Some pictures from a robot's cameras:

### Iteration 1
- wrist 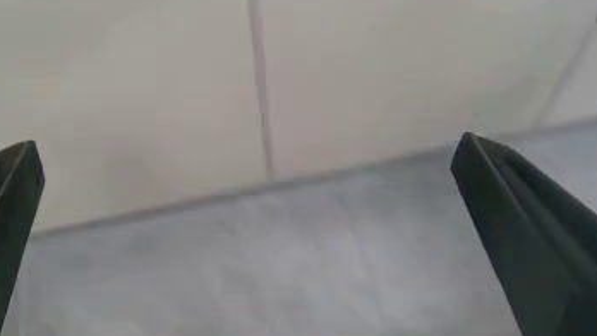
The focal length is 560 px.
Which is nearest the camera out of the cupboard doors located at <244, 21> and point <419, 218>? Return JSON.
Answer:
{"value": "cupboard doors located at <244, 21>"}
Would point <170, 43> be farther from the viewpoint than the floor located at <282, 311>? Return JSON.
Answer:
{"value": false}
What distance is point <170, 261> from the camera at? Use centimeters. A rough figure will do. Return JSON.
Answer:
{"value_cm": 85}

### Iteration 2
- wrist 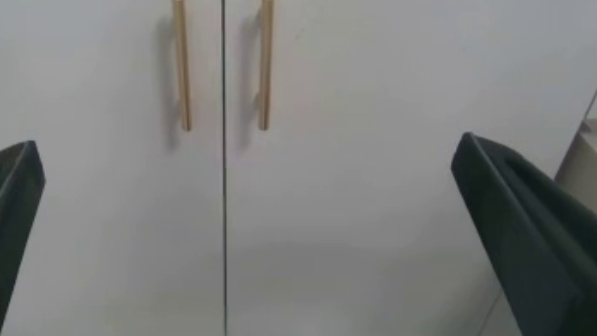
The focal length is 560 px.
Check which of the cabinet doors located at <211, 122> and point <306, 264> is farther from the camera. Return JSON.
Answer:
{"value": "point <306, 264>"}
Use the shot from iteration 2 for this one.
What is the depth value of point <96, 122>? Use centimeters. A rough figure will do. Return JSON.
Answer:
{"value_cm": 54}
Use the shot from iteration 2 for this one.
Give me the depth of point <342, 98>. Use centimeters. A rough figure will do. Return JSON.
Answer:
{"value_cm": 57}
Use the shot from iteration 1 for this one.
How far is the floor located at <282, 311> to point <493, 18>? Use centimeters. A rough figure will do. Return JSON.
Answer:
{"value_cm": 48}
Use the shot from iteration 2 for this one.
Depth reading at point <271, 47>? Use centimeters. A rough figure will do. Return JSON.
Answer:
{"value_cm": 50}
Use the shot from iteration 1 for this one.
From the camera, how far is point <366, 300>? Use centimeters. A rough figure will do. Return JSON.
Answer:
{"value_cm": 83}
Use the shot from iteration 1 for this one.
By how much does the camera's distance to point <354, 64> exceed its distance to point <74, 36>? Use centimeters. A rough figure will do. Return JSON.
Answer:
{"value_cm": 14}
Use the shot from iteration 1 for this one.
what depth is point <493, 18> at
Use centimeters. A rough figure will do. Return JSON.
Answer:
{"value_cm": 62}
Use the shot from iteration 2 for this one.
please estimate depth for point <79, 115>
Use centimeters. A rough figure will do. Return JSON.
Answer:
{"value_cm": 54}
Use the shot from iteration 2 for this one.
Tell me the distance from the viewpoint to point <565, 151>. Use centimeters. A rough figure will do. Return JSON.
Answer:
{"value_cm": 65}
